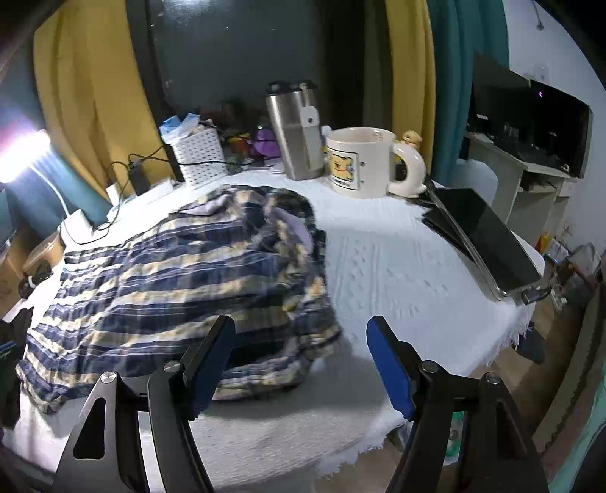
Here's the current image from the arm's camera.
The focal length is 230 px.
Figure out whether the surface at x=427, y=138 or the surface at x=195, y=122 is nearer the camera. surface at x=195, y=122
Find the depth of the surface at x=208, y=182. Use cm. 44.1
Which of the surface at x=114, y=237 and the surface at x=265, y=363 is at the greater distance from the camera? surface at x=114, y=237
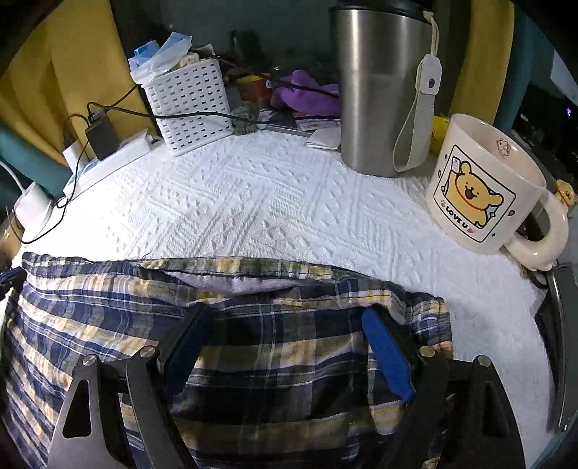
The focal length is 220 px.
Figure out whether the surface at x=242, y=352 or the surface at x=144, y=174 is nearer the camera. surface at x=242, y=352
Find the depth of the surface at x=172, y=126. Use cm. 21.5
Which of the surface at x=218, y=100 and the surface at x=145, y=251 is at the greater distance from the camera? surface at x=218, y=100
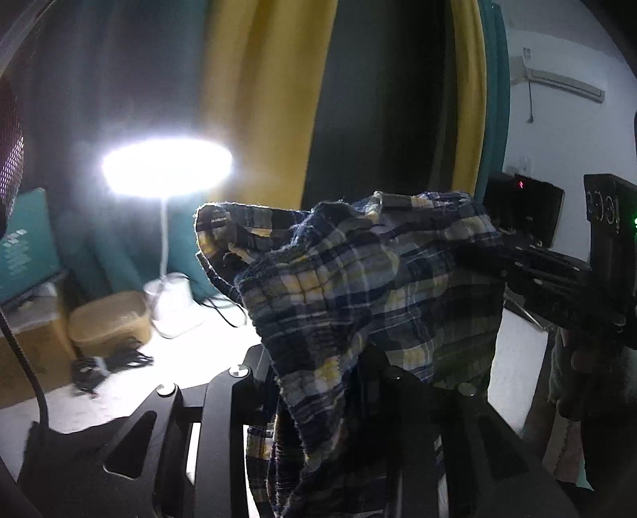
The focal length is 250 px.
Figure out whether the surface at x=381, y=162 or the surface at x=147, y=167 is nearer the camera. surface at x=147, y=167
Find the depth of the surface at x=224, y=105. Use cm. 29.3
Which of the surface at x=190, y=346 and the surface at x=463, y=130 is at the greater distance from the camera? surface at x=463, y=130
